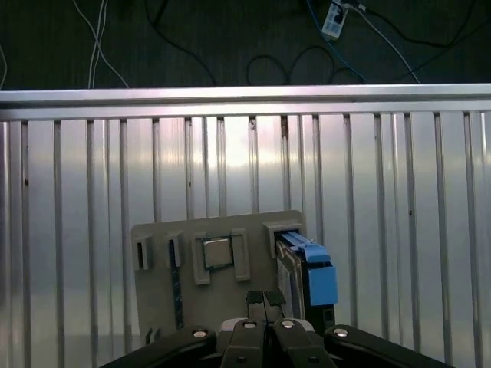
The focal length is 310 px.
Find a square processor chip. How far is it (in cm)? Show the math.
Pixel: (216, 251)
Opposite edges: (216, 238), (218, 267)
Size in pixels = √((218 − 216)² + (267 − 238)²) = 29 px
Actual size ≈ 3.3 cm
Depth = focal length × actual size ÷ size in pixels = 310 × 3.3 ÷ 29 = 35.3 cm
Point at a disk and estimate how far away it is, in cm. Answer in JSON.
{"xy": [307, 269], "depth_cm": 21.9}
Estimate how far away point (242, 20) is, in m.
1.217
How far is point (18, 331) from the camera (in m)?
0.362
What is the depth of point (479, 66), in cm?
127.1
